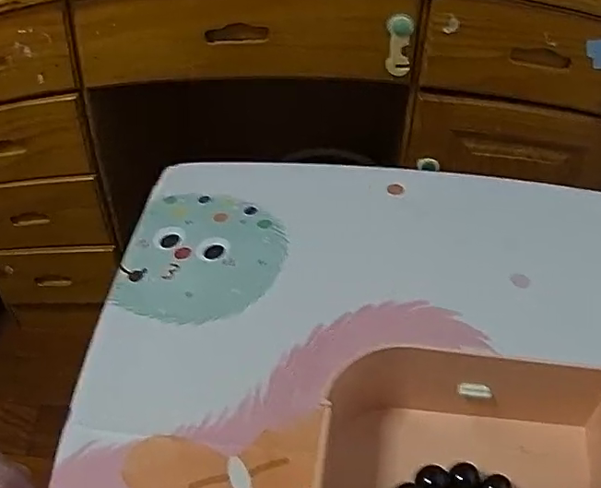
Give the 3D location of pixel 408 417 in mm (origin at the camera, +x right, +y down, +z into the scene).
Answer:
(51, 81, 255)

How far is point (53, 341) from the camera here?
1.142 meters

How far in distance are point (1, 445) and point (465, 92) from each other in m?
1.040

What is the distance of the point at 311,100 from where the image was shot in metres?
0.864

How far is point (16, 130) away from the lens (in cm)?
86.1

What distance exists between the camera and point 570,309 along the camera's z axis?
0.310 metres

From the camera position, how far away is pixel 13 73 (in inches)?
31.14

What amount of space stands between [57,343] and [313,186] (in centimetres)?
93.9

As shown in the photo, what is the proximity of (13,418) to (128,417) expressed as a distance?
935 mm

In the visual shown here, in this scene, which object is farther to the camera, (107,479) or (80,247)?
(80,247)

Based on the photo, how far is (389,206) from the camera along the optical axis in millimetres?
385

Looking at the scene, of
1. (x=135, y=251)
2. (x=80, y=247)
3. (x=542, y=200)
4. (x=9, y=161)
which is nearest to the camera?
(x=135, y=251)

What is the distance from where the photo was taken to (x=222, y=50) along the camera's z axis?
768mm

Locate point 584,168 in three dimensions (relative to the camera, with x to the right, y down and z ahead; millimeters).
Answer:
(442, -139, 824)

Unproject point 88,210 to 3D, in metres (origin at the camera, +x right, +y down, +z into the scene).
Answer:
(-0.378, -0.073, 0.969)

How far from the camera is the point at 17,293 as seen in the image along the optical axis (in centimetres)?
111.6

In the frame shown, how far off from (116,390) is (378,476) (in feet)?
0.465

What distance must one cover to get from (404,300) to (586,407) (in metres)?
0.121

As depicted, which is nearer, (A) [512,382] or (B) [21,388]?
(A) [512,382]

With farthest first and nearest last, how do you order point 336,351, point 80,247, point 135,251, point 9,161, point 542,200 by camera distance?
1. point 80,247
2. point 9,161
3. point 542,200
4. point 135,251
5. point 336,351

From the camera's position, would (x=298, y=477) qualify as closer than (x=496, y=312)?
Yes

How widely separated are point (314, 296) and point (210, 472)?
4.71 inches

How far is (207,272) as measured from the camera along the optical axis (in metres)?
0.341
